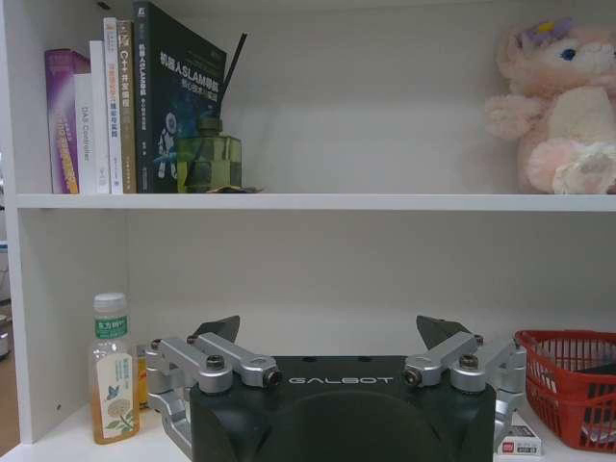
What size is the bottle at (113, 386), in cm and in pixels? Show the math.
True span: about 20.9 cm
Endpoints: (110, 293), (116, 441)
Apparent span = sqrt((116 - 110)^2 + (441 - 293)^2) = 148 px
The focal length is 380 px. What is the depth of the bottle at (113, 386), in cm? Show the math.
Depth = focal length * true span / apparent span = 380 * 20.9 / 148 = 53.7 cm
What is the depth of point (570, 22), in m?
0.547
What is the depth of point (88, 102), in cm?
52.9
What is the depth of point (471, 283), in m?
0.671
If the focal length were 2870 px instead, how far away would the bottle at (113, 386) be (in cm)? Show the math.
Depth = focal length * true span / apparent span = 2870 * 20.9 / 148 = 405.3 cm
